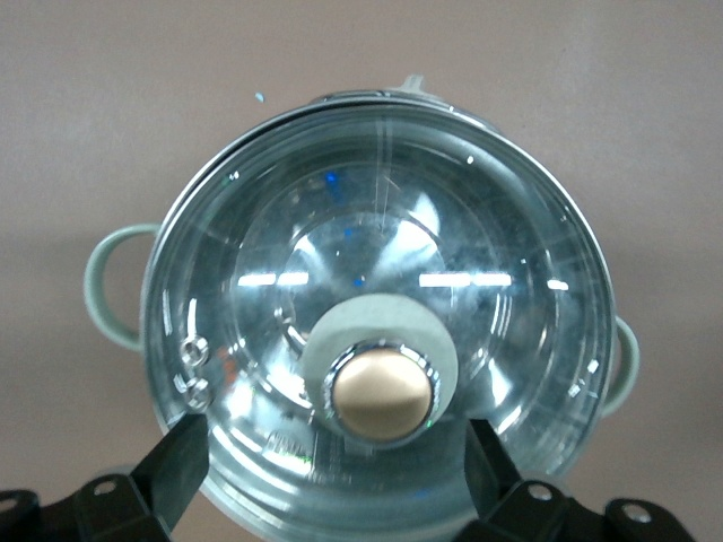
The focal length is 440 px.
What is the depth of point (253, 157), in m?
0.212
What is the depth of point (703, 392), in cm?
38.1
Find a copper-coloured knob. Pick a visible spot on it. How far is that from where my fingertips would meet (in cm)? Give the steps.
Where the fingertips would meet: pixel (337, 441), depth ≈ 16.4 cm
Copper-coloured knob: pixel (382, 390), depth ≈ 17.2 cm
Ahead = object depth - fingertip depth = 17.2 - 16.4 = 0.8 cm
Right of the fingertips ≈ 1.7 cm
Down from the fingertips ≈ -1.7 cm
Straight-line distance = √(ahead² + right² + down²) = √(0.8² + 1.7² + (-1.7)²) = 2.5 cm
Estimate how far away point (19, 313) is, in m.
0.352
